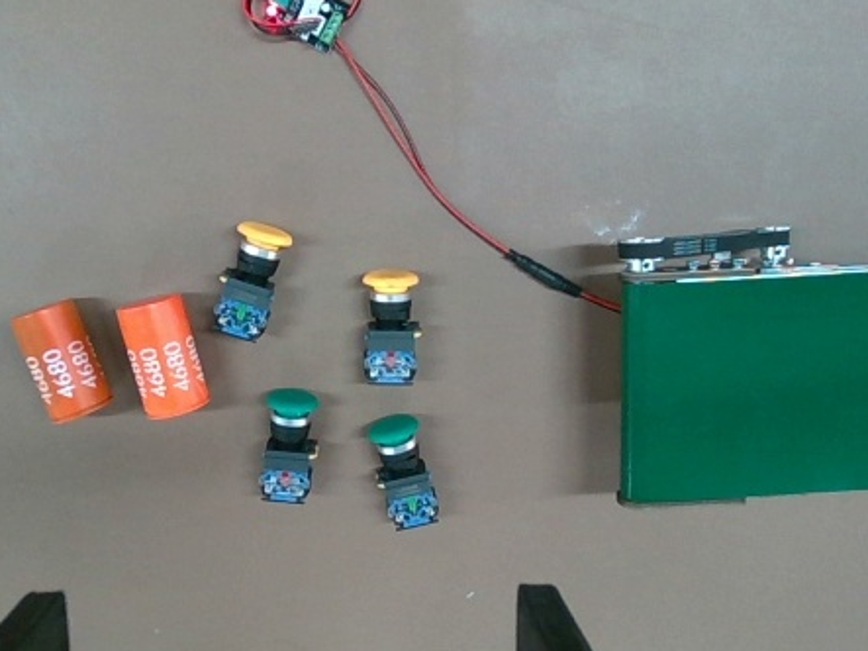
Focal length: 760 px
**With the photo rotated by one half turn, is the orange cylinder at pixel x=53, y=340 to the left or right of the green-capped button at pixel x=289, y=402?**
Right

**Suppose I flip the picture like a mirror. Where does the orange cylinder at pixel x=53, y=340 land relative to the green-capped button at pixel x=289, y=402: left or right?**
Right

